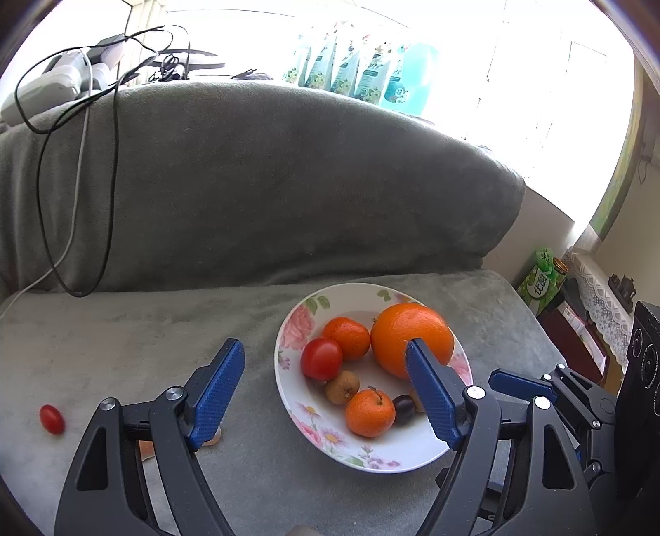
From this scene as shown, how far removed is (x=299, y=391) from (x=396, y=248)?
23.0 centimetres

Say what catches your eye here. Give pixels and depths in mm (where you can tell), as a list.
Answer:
- grey sofa backrest (268, 186): 214 mm
- cherry tomato (52, 419)
- red tomato (322, 358): 173 mm
- floral plate (388, 458): 137 mm

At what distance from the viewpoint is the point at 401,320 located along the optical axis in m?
0.192

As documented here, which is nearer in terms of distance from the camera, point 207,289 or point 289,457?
point 289,457

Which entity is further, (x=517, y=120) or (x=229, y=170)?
(x=517, y=120)

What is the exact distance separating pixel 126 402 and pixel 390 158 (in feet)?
1.073

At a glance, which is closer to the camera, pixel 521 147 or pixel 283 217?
pixel 283 217

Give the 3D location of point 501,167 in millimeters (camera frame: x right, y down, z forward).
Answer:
(268, -162, 293)

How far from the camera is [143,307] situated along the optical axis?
7.83 inches

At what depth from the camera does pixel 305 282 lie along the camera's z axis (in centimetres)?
30.0

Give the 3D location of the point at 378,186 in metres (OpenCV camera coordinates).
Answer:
(0.057, -0.092, 0.254)

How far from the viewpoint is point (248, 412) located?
16.4 cm

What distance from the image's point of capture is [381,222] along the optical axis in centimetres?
29.1

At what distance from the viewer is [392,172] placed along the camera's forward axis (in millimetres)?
247

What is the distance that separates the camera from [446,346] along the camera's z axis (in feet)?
0.613

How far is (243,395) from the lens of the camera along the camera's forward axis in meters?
0.173

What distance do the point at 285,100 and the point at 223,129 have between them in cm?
5.4

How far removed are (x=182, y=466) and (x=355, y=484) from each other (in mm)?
153
